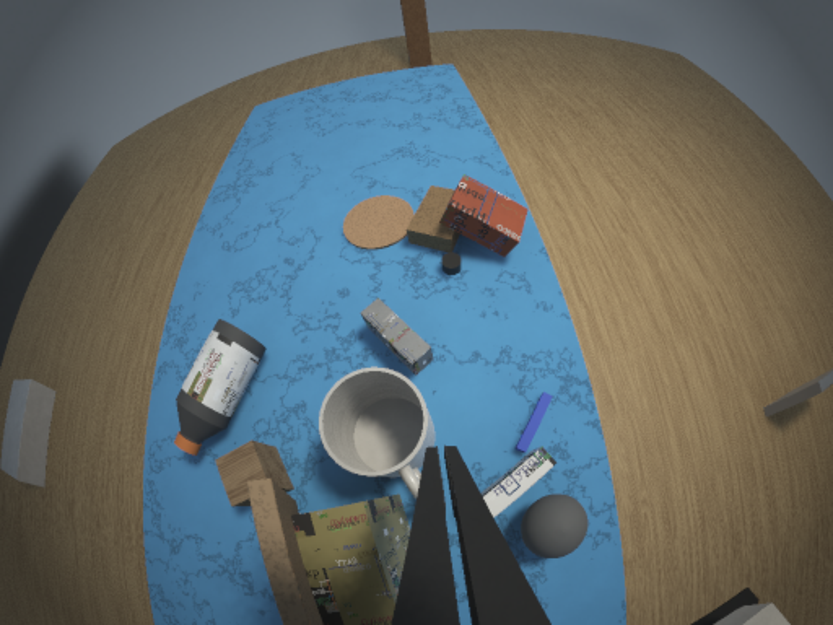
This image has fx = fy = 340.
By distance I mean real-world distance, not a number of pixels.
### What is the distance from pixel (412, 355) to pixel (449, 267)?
4.7 inches

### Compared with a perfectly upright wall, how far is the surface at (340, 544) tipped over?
90°

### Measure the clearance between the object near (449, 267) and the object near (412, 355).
3.3 inches

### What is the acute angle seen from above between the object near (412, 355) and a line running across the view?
47°

